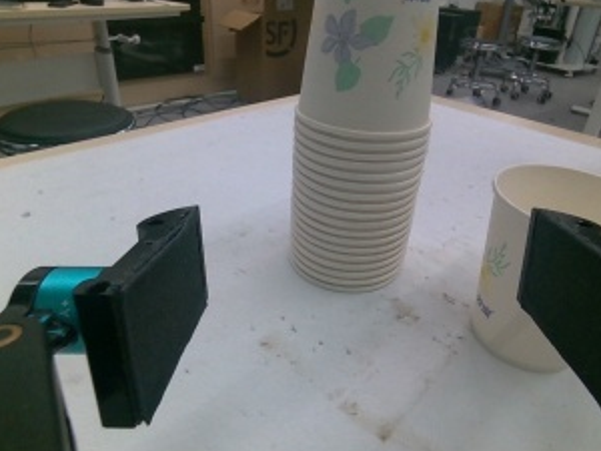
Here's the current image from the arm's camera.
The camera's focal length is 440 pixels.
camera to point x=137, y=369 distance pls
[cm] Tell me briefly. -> Roughly 7.4cm.
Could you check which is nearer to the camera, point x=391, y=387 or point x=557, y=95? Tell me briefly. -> It looks like point x=391, y=387 is nearer.
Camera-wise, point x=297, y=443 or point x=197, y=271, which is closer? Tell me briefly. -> I'd say point x=197, y=271.
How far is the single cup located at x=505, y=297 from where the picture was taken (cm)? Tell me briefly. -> 19.2cm.
